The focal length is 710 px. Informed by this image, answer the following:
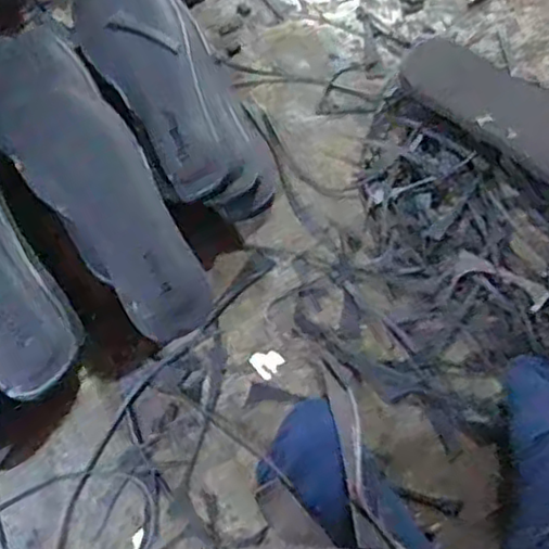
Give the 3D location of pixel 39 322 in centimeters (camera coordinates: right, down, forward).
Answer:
(-17.6, 3.6, 52.9)

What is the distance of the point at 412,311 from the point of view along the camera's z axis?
601 millimetres

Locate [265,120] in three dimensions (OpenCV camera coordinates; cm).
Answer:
(-0.9, -14.2, 65.2)

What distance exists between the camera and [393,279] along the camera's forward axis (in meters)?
0.61

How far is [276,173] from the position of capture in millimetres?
630

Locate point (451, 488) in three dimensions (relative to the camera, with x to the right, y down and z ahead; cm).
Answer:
(13.5, 16.4, 56.5)

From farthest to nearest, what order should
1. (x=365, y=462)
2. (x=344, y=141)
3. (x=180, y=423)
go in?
1. (x=344, y=141)
2. (x=180, y=423)
3. (x=365, y=462)

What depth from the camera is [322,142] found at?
0.65m

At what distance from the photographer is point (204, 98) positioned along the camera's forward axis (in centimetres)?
61.0

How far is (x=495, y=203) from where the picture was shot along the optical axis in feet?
2.03

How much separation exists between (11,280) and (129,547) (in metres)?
0.22

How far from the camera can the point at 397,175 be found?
62.8 centimetres

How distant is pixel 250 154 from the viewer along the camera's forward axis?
613 millimetres

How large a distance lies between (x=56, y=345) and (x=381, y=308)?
0.862ft

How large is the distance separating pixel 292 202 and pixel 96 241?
0.18 m

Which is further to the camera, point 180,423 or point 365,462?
point 180,423

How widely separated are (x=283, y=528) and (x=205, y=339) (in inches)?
6.30

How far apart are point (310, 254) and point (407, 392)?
0.14 meters

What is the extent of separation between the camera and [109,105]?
0.60 meters

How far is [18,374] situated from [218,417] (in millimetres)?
161

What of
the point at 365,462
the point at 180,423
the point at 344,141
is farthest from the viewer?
the point at 344,141

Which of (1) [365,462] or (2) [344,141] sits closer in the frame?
(1) [365,462]
